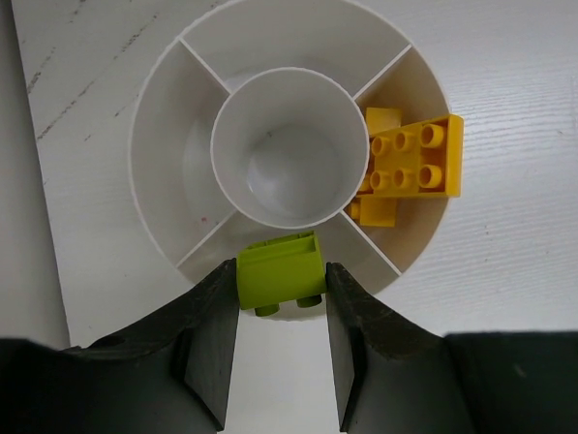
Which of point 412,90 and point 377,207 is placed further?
point 377,207

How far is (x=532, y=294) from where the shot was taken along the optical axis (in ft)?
0.849

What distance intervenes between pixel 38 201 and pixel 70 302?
7.6cm

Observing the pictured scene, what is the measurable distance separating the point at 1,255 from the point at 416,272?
0.290 m

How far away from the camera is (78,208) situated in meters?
0.269

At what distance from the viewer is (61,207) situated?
0.885 ft

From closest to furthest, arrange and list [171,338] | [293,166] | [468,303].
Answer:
[171,338]
[293,166]
[468,303]

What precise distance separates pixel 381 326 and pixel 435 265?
0.649 ft

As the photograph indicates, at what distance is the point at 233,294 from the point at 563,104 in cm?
26.6

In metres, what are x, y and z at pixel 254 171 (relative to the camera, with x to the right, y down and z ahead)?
(-0.022, -0.028, 0.241)

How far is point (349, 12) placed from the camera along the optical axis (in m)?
0.171

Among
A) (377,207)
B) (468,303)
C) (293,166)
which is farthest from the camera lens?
(468,303)

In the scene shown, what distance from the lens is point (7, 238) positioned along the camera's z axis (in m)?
0.264

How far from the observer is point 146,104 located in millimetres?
177

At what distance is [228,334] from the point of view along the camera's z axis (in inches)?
4.61

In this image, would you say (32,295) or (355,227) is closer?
(355,227)

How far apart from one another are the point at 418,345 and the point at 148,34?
277 millimetres

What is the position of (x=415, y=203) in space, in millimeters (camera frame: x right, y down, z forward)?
(64, -7, 189)

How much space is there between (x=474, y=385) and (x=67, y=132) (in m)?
0.303

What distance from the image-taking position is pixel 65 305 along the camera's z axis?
0.886 feet

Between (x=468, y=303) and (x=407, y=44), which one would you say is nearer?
(x=407, y=44)

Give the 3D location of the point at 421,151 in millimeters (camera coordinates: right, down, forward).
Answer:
(55, -27, 157)

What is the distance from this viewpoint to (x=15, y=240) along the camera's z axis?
26.6 cm
